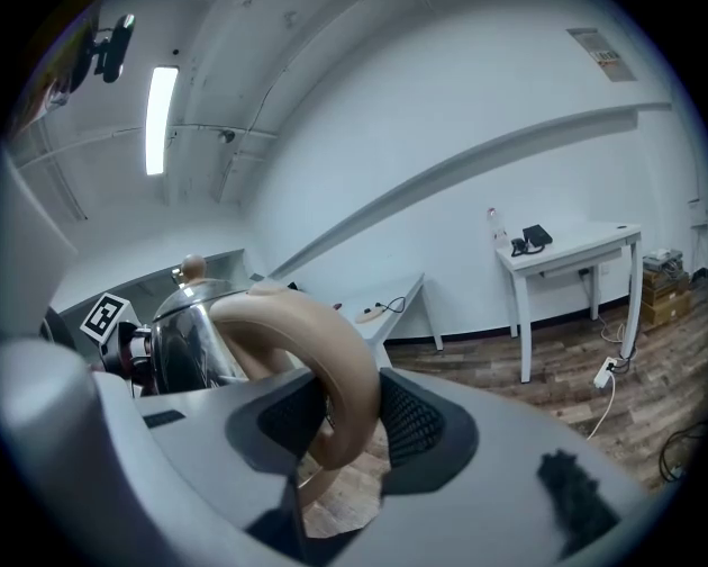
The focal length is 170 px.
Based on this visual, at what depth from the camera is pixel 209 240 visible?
2.110 metres

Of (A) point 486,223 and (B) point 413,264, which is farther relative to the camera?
(B) point 413,264

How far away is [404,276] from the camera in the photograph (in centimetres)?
151.1

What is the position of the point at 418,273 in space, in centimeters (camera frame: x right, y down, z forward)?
(54.2, -8.0, 136.9)

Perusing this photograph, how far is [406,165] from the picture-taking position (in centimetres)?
107.4

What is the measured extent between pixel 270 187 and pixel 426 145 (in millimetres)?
1978

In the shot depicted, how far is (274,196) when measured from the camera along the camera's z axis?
198.2cm

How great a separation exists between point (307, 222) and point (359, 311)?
126.7cm

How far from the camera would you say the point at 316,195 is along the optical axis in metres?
1.610

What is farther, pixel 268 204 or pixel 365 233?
pixel 268 204

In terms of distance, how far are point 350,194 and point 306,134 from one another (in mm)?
937

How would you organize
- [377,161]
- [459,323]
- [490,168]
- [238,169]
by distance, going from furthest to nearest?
[238,169] → [459,323] → [377,161] → [490,168]

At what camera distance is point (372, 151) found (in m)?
1.166

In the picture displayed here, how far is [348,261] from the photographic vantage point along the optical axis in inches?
71.21

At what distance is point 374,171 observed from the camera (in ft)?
3.990

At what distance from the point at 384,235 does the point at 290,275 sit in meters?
1.651

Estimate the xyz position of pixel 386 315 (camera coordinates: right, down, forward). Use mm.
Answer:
(143, 143, 741)

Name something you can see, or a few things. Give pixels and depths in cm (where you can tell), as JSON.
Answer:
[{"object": "disc", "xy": [372, 314], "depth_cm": 78.2}, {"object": "beige loop handle", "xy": [336, 361]}]
